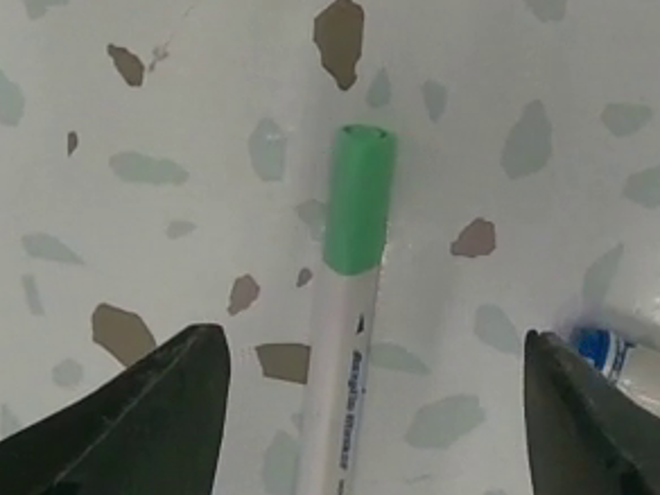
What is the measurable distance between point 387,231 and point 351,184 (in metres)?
0.017

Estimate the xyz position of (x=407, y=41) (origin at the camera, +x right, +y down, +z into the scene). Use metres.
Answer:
(0.016, -0.043, 0.180)

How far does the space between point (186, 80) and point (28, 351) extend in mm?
84

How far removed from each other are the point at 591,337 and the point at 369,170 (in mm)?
61

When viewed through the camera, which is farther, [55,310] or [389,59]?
[55,310]

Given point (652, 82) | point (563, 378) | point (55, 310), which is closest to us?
point (563, 378)

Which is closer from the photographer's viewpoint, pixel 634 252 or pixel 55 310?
pixel 634 252

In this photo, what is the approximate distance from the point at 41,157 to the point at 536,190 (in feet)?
0.368

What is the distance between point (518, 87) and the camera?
17.9cm

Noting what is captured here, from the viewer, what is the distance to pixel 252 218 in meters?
0.202

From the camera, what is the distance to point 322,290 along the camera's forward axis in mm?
201

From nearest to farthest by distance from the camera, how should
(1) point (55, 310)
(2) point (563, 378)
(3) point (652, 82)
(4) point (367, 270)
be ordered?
(2) point (563, 378) < (3) point (652, 82) < (4) point (367, 270) < (1) point (55, 310)

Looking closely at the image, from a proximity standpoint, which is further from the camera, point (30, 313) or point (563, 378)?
point (30, 313)

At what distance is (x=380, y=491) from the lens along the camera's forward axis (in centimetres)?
22.4

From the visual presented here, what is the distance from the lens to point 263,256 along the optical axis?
206mm

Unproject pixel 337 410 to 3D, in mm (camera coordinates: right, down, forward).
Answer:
(2, 37, 206)

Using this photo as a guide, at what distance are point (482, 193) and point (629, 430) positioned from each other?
0.099 metres

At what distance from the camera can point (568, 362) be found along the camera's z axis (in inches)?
4.73

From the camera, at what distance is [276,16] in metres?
0.184

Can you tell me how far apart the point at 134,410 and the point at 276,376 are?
11.3 centimetres

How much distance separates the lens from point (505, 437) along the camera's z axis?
0.211 metres

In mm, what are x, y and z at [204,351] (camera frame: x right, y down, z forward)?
(-18, 15, 133)

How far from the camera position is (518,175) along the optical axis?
0.186 meters
